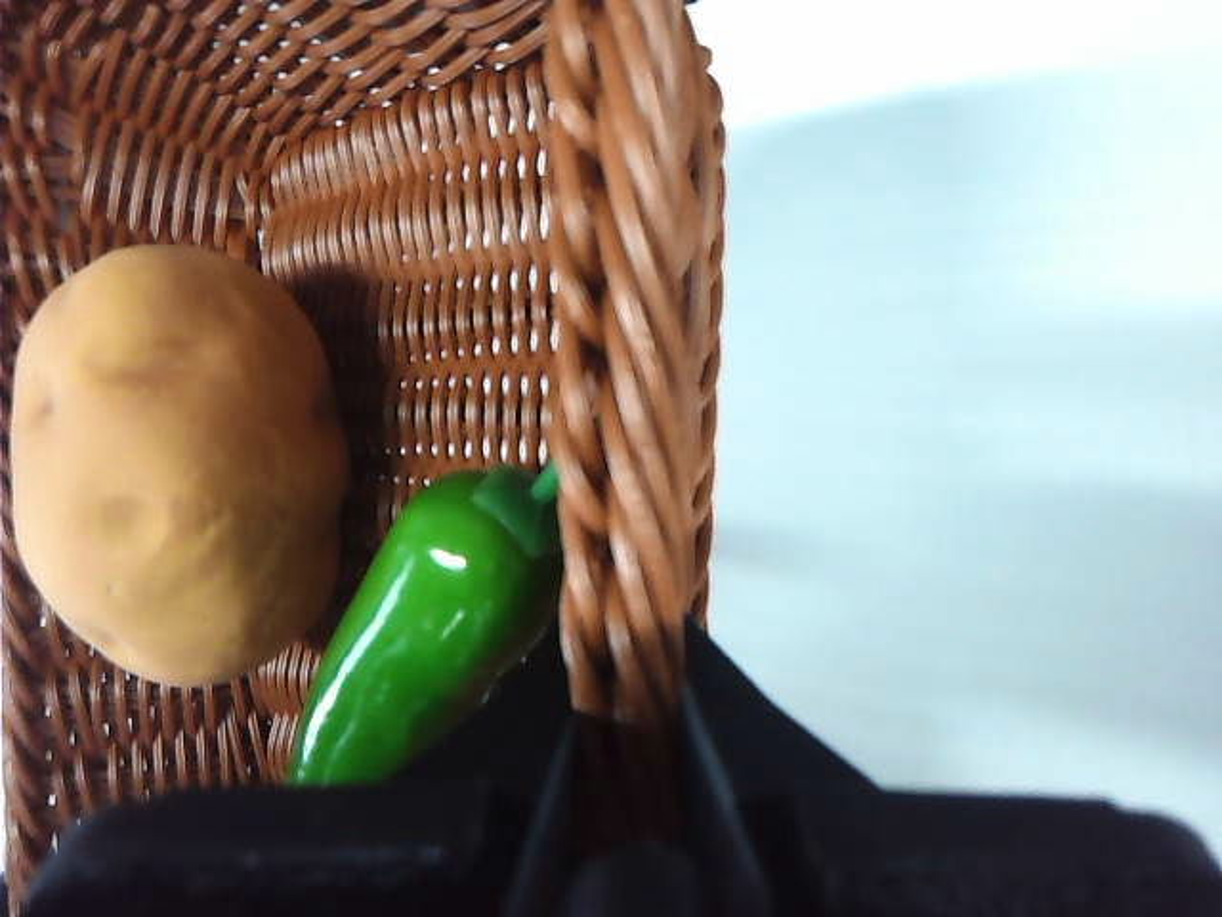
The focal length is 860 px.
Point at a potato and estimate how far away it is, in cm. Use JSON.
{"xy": [180, 459], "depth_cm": 17.0}
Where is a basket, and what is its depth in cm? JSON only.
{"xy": [478, 186], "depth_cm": 19.0}
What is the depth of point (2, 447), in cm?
21.6
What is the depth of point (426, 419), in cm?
20.1
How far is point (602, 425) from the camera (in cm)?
9.8
